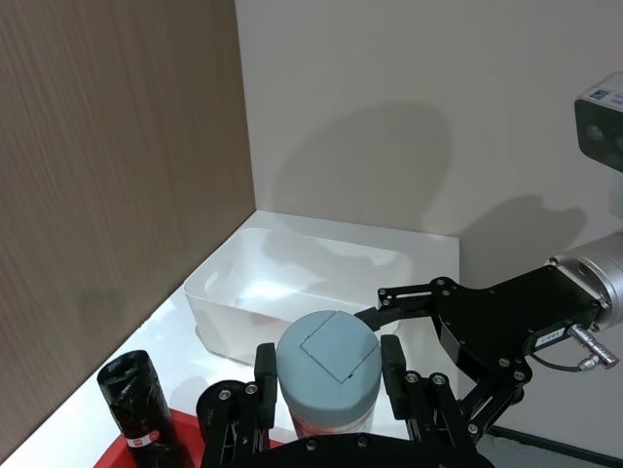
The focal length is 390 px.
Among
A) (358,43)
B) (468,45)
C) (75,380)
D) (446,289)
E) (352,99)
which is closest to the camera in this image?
(446,289)

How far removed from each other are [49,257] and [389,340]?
455 mm

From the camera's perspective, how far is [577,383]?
2.968 ft

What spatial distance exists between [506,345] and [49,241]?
0.49 metres

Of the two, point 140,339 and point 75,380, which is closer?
point 75,380

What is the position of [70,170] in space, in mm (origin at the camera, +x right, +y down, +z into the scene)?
(-300, -73, 471)

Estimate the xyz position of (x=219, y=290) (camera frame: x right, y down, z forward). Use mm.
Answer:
(-151, 99, 623)

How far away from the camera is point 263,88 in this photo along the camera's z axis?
0.83 meters

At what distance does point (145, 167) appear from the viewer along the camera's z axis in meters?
0.59

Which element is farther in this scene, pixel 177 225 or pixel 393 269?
pixel 177 225

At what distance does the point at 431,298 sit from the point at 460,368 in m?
0.05

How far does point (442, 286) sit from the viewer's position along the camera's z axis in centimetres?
26.8

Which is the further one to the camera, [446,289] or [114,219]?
[114,219]

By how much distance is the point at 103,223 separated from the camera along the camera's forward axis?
530mm

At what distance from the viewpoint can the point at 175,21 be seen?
23.95 inches

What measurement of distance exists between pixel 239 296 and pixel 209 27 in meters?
0.49

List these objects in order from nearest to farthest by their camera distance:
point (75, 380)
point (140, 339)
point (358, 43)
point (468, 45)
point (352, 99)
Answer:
point (75, 380)
point (140, 339)
point (468, 45)
point (358, 43)
point (352, 99)

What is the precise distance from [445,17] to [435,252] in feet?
1.42

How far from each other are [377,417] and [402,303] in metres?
0.27

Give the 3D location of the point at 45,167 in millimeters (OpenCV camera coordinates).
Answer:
(-310, -71, 440)

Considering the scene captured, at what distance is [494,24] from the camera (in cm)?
63.0

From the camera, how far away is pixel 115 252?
1.832 feet

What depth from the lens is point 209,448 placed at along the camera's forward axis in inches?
5.70
